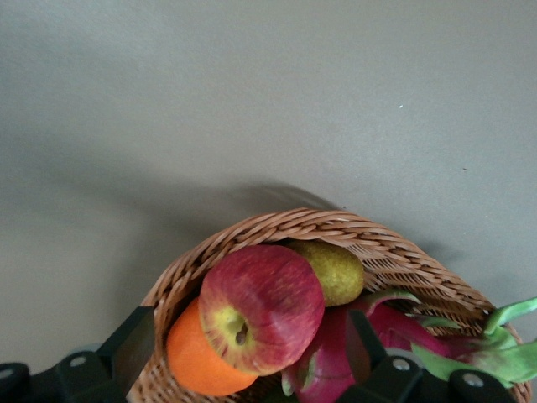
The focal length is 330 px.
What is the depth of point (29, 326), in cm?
27.5
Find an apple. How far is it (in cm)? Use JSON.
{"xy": [262, 301], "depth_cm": 16.4}
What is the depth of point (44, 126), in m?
0.234
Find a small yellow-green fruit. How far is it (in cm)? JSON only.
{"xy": [338, 269], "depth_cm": 22.2}
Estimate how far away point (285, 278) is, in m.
0.174
